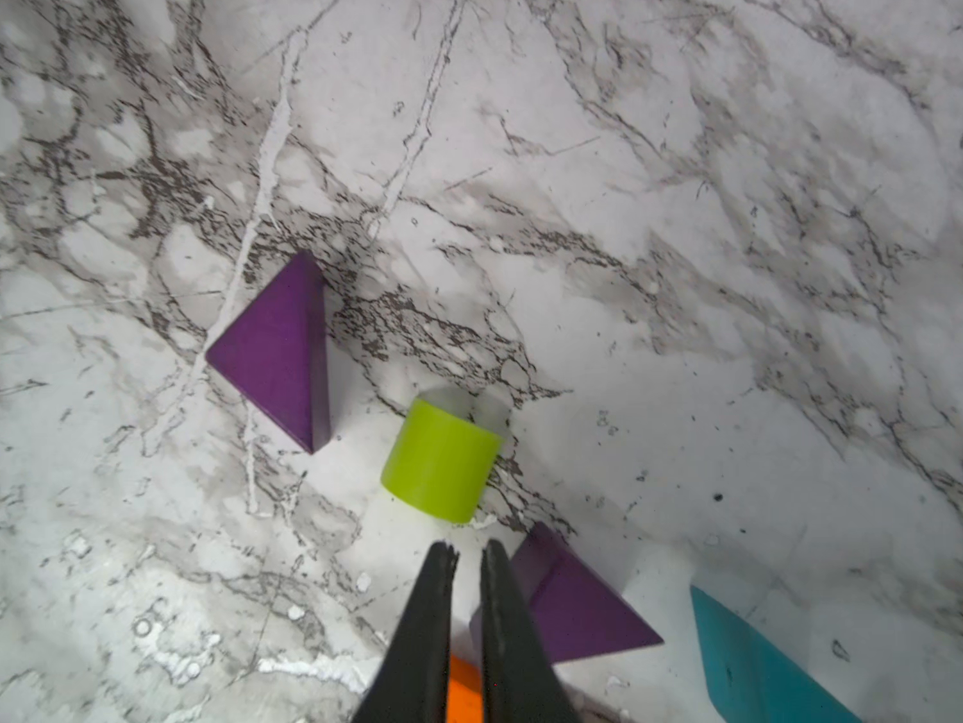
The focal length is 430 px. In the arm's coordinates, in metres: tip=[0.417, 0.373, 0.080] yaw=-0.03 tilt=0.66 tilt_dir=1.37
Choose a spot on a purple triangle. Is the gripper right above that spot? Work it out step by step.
Purple triangle: pixel (579, 605)
Going straight down, the gripper lands at: (454, 526)
Error right in the picture: about 0.038 m
Error up in the picture: about -0.020 m
Picture right, in the arm's axes = (cos(yaw), sin(yaw)) = (cos(-0.03), sin(-0.03)) = (1.000, -0.030)
Picture up, in the arm's axes = (-sin(yaw), cos(yaw)) = (0.030, 1.000)
Move = error right * picture right + error up * picture up = 0.038 * (1.000, -0.030) + (-0.020) * (0.030, 1.000) = (0.037, -0.021) m
Target = tip + move = (0.417, 0.373) + (0.037, -0.021) = (0.454, 0.352) m
Distance to move = sqrt(0.037^2 + (-0.021)^2) = 0.043 m
Lined up (within 0.02 m)? 0.043 >= 0.02, so no
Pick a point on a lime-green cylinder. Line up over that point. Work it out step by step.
Lime-green cylinder: pixel (440, 460)
Going straight down, the gripper lands at: (454, 526)
Error right in the picture: about -0.005 m
Error up in the picture: about 0.019 m
Picture right, in the arm's axes = (cos(yaw), sin(yaw)) = (cos(-0.03), sin(-0.03)) = (1.000, -0.030)
Picture up, in the arm's axes = (-sin(yaw), cos(yaw)) = (0.030, 1.000)
Move = error right * picture right + error up * picture up = -0.005 * (1.000, -0.030) + 0.019 * (0.030, 1.000) = (-0.004, 0.019) m
Target = tip + move = (0.417, 0.373) + (-0.004, 0.019) = (0.413, 0.392) m
Distance to move = sqrt((-0.004)^2 + 0.019^2) = 0.019 m
Lined up already (within 0.02 m)? 0.019 < 0.02, so yes
